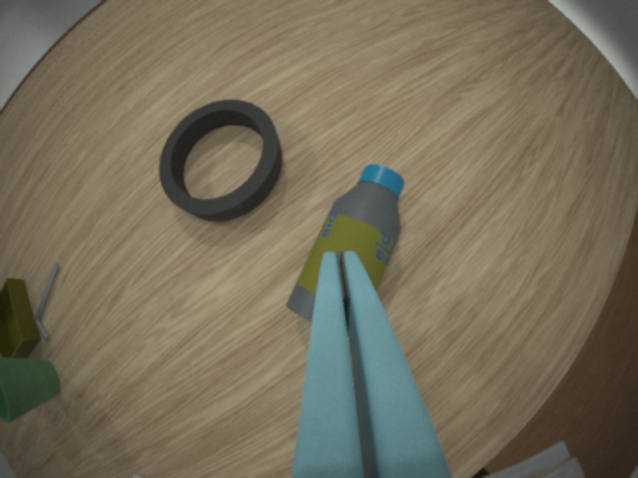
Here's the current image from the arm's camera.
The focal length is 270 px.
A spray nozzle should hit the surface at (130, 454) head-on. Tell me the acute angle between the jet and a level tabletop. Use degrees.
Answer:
90°
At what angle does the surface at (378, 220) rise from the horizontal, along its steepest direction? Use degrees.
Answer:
14°
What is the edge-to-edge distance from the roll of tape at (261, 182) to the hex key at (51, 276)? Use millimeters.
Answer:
172 mm
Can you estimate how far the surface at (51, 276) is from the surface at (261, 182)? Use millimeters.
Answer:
261 mm
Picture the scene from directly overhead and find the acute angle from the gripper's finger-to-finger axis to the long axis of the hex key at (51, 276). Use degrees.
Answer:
54°
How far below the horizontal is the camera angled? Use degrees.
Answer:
81°
